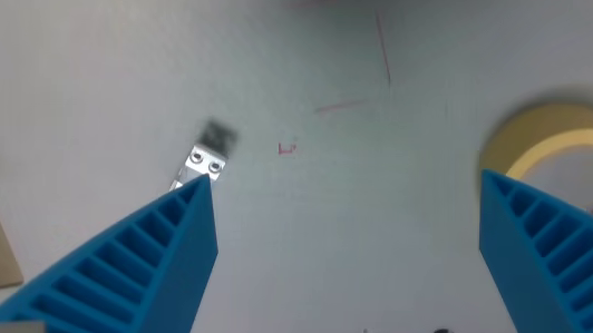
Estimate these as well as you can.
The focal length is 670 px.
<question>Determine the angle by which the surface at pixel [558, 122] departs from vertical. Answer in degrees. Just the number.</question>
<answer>2</answer>
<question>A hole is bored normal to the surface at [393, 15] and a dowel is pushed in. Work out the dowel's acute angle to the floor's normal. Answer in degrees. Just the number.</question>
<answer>0</answer>
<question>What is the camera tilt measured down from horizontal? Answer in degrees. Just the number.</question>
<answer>66</answer>
